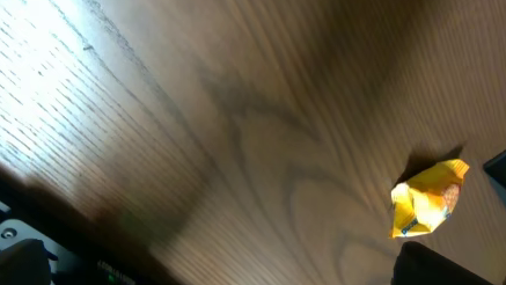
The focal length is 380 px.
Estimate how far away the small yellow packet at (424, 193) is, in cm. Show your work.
True size ≈ 4.3 cm
Edge pixels: (415, 176), (440, 222)
Size in pixels = √((440 - 415)² + (222 - 176)²) = 52 px
Depth = focal length × true size / size in pixels = 380 × 4.3 / 52 = 31.4 cm
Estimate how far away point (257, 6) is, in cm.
24.1
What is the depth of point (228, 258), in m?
0.36
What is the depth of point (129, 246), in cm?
33.5
